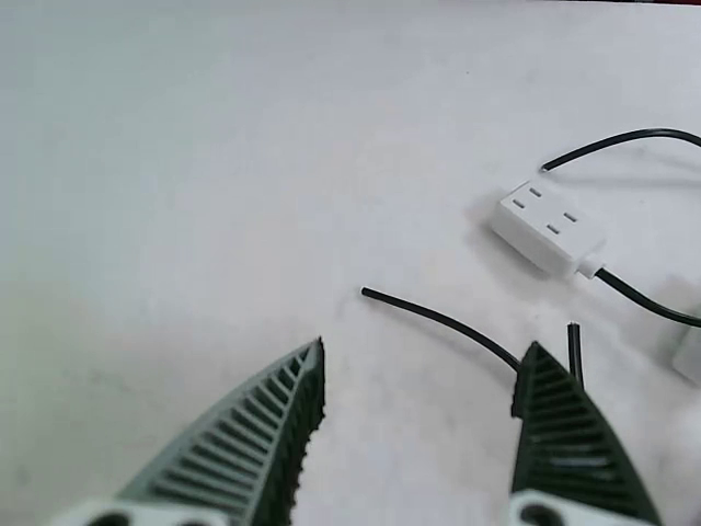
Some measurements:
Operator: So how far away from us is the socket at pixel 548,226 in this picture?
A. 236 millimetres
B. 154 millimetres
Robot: A
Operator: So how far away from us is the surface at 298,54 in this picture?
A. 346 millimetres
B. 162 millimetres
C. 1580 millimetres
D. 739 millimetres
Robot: A
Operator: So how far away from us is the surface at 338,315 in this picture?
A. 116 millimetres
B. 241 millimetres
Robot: B
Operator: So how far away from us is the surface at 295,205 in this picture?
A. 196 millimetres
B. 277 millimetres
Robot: B
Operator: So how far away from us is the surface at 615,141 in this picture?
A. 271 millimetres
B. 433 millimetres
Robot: A
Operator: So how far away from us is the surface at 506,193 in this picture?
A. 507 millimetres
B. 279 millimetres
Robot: B
